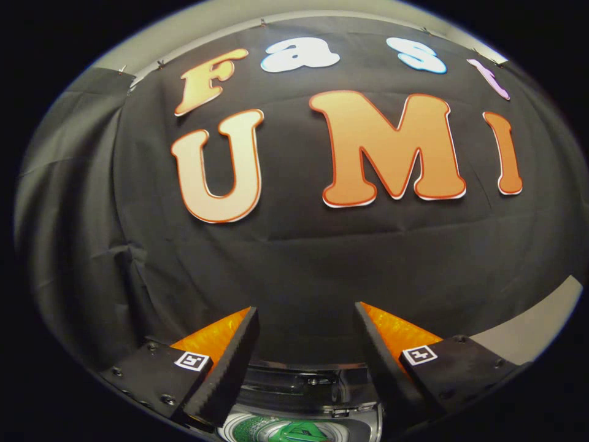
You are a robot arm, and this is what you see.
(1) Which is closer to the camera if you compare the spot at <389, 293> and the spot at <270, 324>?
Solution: The spot at <389, 293>
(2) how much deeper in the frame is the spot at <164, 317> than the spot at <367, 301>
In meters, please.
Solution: Approximately 0.088 m
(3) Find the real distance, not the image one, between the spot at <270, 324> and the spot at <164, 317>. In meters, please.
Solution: Approximately 0.412 m
